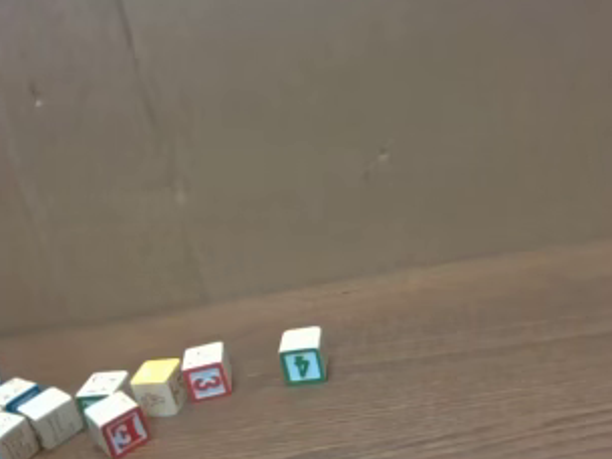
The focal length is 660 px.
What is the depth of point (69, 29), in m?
0.548
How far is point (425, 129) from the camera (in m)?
0.576
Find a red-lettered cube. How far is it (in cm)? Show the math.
Pixel: (119, 425)
Opposite edges: (104, 400), (130, 450)
Apparent size = sqrt((130 - 104)**2 + (450 - 400)**2) = 56 px
True size ~ 3.9 cm
Distance = focal length * true size / apparent size = 660 * 3.9 / 56 = 46.0 cm
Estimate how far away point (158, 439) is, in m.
0.456
